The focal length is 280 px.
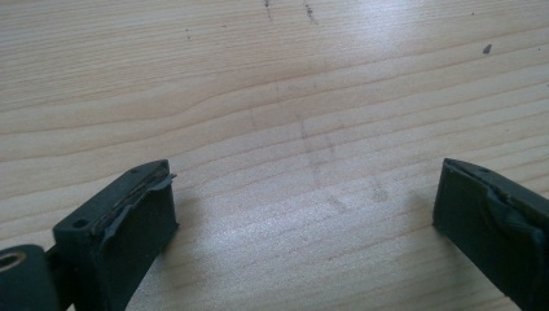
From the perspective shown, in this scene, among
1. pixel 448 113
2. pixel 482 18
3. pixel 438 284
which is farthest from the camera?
pixel 482 18

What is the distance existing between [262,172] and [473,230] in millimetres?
68

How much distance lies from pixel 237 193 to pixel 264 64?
0.063 metres

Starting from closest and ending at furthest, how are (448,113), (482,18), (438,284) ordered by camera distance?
(438,284) → (448,113) → (482,18)

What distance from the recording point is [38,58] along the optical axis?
133 millimetres

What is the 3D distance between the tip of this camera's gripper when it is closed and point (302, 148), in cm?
0.9

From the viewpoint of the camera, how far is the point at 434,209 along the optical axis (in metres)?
0.101

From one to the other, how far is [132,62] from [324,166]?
101 mm

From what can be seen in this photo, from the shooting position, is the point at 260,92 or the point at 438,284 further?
the point at 260,92

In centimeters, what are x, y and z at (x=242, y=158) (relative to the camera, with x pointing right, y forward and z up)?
(-1.2, 11.1, -0.2)

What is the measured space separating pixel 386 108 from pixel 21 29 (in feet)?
0.602

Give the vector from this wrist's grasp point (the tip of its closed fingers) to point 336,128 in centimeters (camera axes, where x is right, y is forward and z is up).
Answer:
(1.5, 0.4, 1.7)

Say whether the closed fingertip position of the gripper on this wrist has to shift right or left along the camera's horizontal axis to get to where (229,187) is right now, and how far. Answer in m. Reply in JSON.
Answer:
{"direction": "left", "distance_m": 0.027}

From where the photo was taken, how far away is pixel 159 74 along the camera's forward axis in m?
0.128

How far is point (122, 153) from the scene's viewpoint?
0.110 m

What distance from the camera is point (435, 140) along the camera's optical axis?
11.3 cm

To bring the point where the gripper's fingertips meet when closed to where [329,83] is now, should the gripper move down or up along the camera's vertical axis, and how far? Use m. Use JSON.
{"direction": "up", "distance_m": 0.039}

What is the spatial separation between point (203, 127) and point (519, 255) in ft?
0.345

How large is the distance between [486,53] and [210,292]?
0.159 m

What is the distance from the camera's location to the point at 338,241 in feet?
0.325

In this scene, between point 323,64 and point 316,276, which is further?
point 323,64

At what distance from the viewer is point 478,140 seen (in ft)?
0.371

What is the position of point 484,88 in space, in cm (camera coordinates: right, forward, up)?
(9.4, 12.4, 2.9)

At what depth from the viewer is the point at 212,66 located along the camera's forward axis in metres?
0.130

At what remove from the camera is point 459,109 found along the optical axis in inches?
4.70

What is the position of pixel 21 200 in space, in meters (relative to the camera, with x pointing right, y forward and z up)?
(-0.092, 0.102, -0.017)

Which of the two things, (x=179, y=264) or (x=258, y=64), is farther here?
(x=258, y=64)
